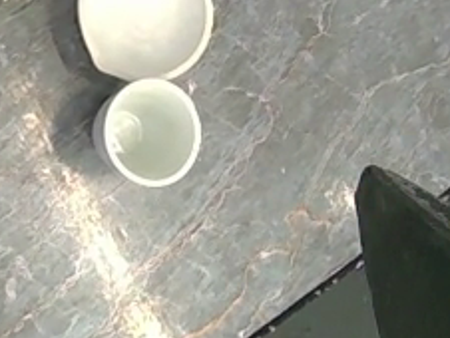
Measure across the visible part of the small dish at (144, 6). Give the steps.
True size ~ 6.3 cm
Opposite edges: (78, 9), (212, 9)
Apparent size = 212 - 78 = 134 px
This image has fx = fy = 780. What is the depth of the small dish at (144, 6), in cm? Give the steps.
Depth = focal length * true size / apparent size = 780 * 6.3 / 134 = 36.7 cm
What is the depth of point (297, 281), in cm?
39.9
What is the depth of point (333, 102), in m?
0.414
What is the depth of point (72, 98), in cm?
35.7
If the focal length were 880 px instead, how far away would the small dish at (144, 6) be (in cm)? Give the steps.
Depth = focal length * true size / apparent size = 880 * 6.3 / 134 = 41.4 cm
